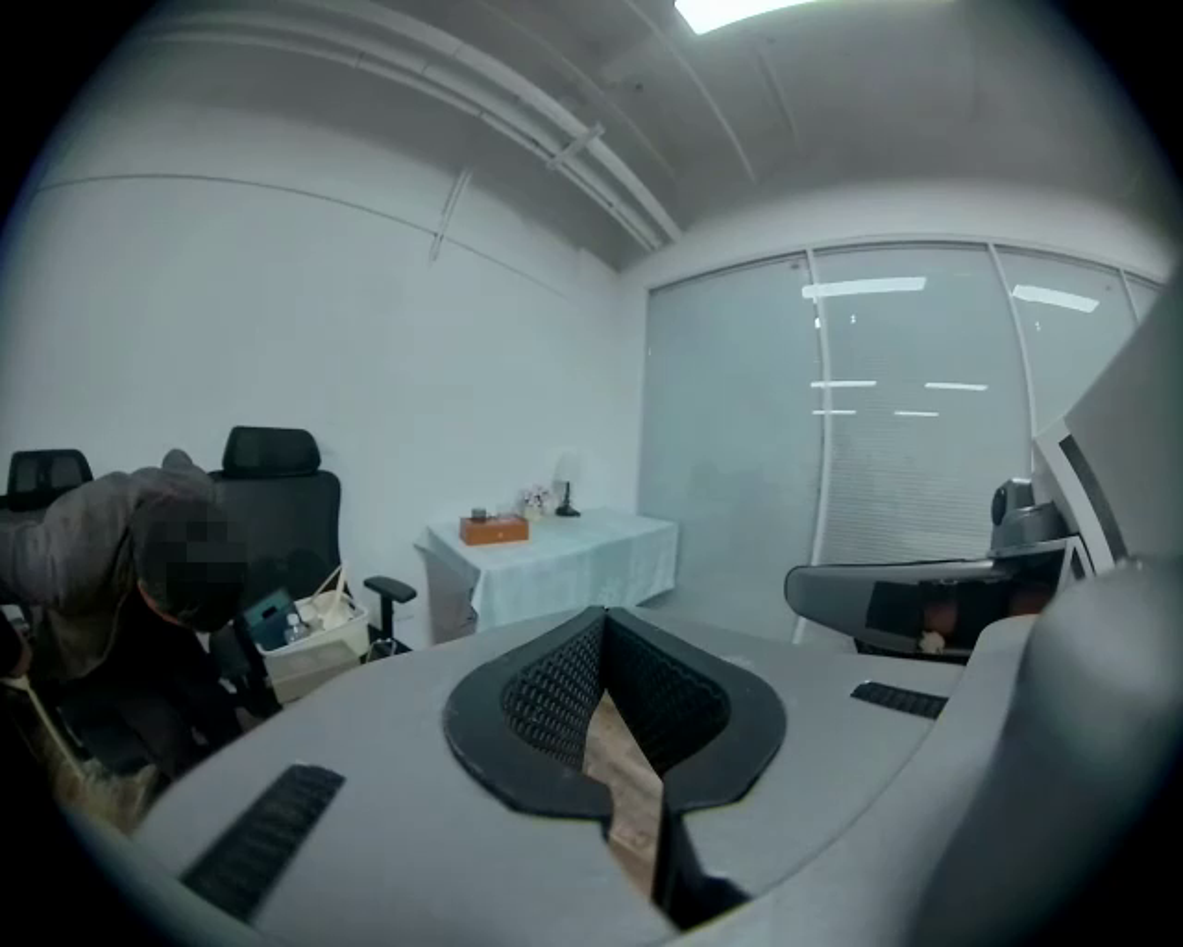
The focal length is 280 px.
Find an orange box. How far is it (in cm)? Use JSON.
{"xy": [496, 529], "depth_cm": 100.1}
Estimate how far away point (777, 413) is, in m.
1.302
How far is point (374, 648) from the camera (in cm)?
66.6
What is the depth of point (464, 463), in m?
1.254
